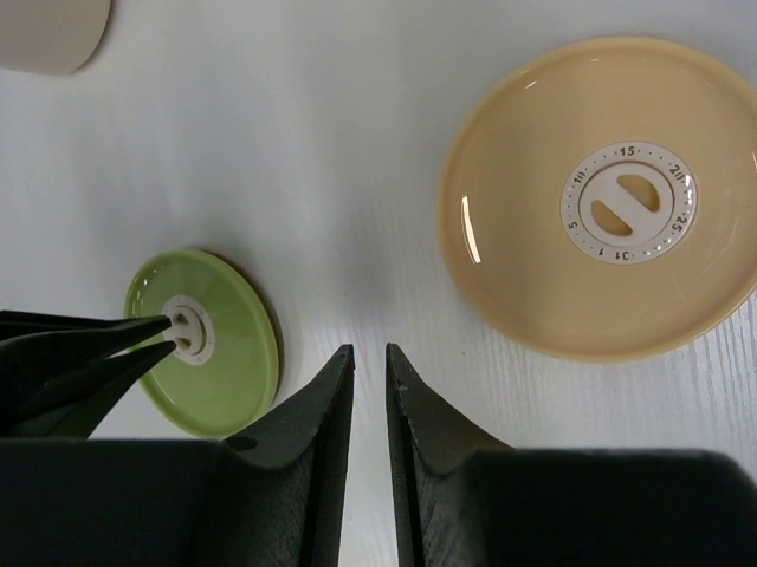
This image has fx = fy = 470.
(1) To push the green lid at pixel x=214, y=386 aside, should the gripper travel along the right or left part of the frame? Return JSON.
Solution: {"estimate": "left"}
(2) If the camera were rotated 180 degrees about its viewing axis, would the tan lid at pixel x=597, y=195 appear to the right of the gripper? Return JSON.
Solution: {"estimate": "no"}
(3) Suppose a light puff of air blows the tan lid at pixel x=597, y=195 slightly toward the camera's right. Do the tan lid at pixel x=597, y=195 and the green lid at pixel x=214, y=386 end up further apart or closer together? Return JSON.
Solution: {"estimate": "further apart"}
